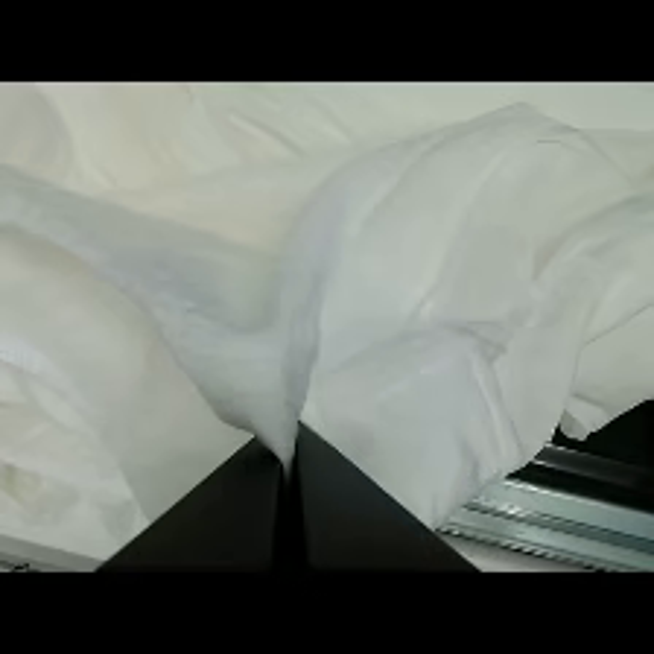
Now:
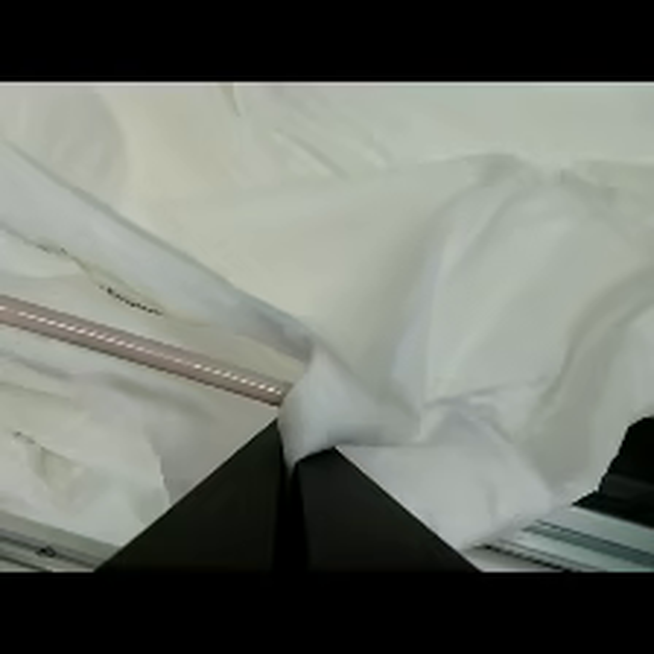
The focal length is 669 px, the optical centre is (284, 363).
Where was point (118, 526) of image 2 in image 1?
[94, 539]
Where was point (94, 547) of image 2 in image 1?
[72, 561]
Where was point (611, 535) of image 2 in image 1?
[620, 525]
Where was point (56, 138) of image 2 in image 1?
out of view
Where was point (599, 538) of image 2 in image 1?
[607, 529]
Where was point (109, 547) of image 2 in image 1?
[87, 560]
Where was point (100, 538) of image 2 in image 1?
[77, 552]
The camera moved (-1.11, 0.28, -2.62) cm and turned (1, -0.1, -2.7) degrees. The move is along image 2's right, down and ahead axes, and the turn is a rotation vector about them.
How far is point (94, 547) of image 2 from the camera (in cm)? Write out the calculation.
Same point in image 1: (72, 561)
Lens distortion: small
Without the rotation = (72, 561) rotated by (-1, 0.1, 2.7) degrees = (63, 563)
Shift in x = 63 − 94 = -31 px
Pixels from centre = 63 − 284 = -221 px
Depth = (focal length × move right − pixels from centre × move ahead) / shift = (669 × (-1.11) − (-221) × (-2.62)) / (-31) = (-742.59 − 579.02) / (-31) = -1321.61 / (-31) = 42.6 cm
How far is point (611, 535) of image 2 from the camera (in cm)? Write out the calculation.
Same point in image 1: (620, 525)
Lens distortion: small
Without the rotation = (620, 525) rotated by (-1, 0.1, 2.7) degrees = (615, 553)
Shift in y = 553 − 535 = 18 px
Pixels from centre = 553 − 363 = 190 px
Depth = (focal length × move down − pixels from centre × move ahead) / shift = (669 × 0.28 − 190 × (-2.62)) / 18 = (187.32 − (-497.8)) / 18 = 685.12 / 18 = 38.1 cm
